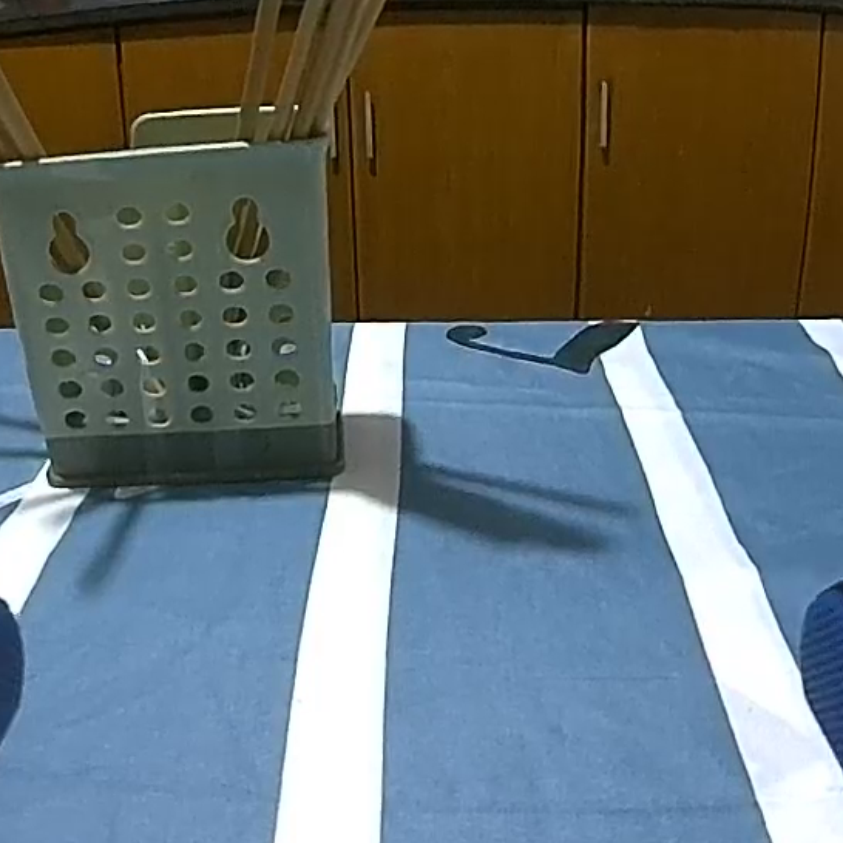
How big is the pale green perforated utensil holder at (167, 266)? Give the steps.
Physical size ≈ 15.8 cm
Opposite edges: (152, 115), (172, 482)
Size in the image = sqrt((172 - 152)^2 + (482 - 115)^2) = 368 px
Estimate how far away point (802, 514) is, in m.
0.365
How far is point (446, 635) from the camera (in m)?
0.308
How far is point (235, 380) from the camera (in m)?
0.385
